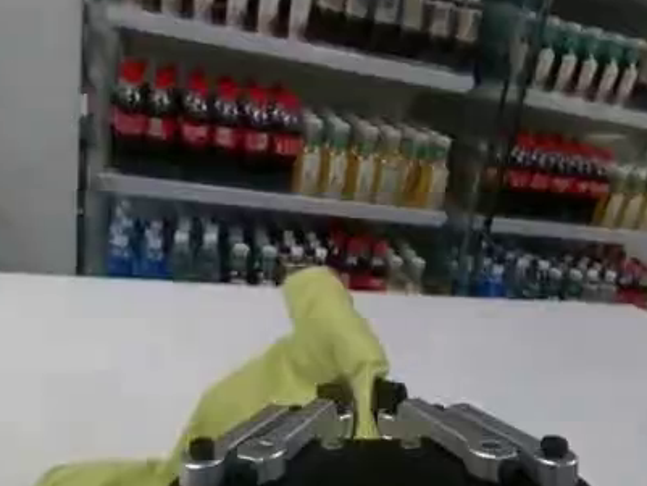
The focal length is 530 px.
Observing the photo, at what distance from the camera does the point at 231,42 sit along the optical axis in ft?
4.005

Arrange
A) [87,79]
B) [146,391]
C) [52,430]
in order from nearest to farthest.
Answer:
[52,430]
[146,391]
[87,79]

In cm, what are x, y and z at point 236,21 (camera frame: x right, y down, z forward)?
(-19.7, -49.9, 121.9)

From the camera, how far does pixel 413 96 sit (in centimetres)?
170.7

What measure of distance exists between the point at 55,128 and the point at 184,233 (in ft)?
2.265

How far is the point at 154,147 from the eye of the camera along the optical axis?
125.3cm

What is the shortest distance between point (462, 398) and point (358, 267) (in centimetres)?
99.5

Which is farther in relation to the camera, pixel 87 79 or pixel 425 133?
pixel 425 133

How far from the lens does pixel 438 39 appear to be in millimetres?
1359

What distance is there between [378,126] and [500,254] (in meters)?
0.593

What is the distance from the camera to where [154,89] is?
1.217 meters

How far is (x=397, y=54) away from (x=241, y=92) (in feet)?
1.338

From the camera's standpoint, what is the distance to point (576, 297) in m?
1.689

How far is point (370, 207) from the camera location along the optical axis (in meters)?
1.382

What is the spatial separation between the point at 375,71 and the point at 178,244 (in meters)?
0.628

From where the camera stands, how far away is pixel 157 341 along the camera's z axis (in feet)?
1.521

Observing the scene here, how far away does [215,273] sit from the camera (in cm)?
134.6

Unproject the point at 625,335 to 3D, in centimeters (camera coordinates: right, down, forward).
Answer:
(38.3, 11.7, 66.6)

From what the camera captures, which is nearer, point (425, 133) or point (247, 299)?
point (247, 299)

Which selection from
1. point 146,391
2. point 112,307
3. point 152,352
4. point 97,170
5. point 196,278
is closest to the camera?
point 146,391

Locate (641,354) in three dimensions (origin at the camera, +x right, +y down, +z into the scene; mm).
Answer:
(374, 131, 615)

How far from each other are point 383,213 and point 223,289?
2.819 feet

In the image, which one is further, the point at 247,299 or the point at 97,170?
the point at 97,170
